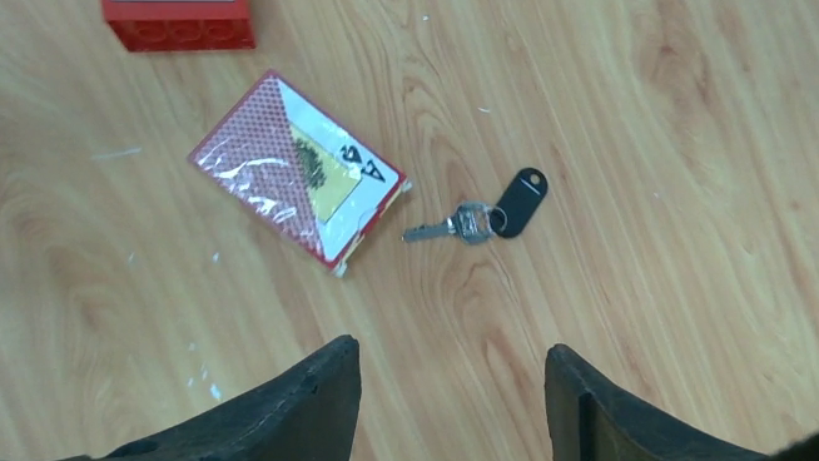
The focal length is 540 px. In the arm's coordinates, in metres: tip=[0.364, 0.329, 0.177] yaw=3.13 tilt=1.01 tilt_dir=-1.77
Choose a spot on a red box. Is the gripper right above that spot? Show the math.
Red box: at (179, 13)
Spot straight below the gripper: (382, 346)
Gap right in the image ~ -0.104 m
Gap up in the image ~ 0.159 m
Image right, in the arm's axes = (cos(yaw), sin(yaw)) = (cos(3.13), sin(3.13)) = (-1.000, 0.012)
Image up, in the arm's axes = (-sin(yaw), cos(yaw)) = (-0.012, -1.000)
Move = gap right * image right + gap up * image up = -0.104 * (-1.000, 0.012) + 0.159 * (-0.012, -1.000) = (0.102, -0.160) m
Target = tip + move = (0.364, 0.329) + (0.102, -0.160) = (0.466, 0.169) m
Length of the move = sqrt(0.102**2 + (-0.160)**2) = 0.190 m
Lined up (within 0.02 m)? 0.190 >= 0.02, so no
